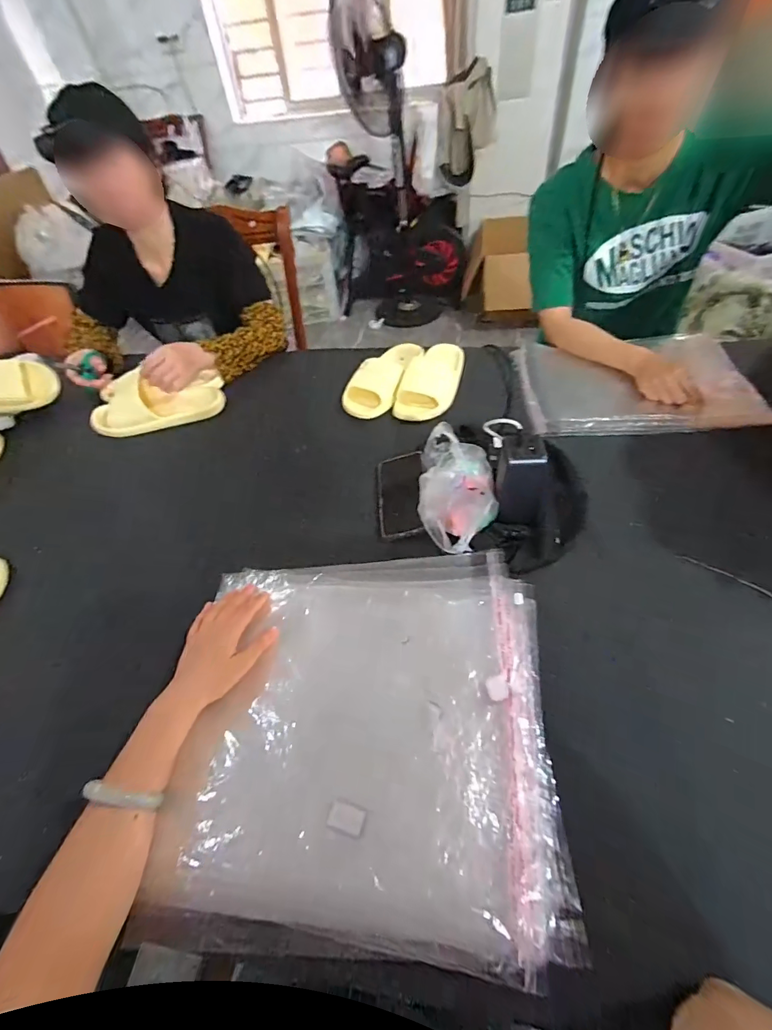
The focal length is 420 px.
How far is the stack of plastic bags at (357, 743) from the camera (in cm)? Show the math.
Endpoints: (126, 930), (586, 927)
Real size ≈ 48.1 cm
Size in pixels = √((586 − 126)² + (930 − 927)²) = 460 px
Depth = focal length × real size ÷ size in pixels = 420 × 48.1 ÷ 460 = 43.9 cm
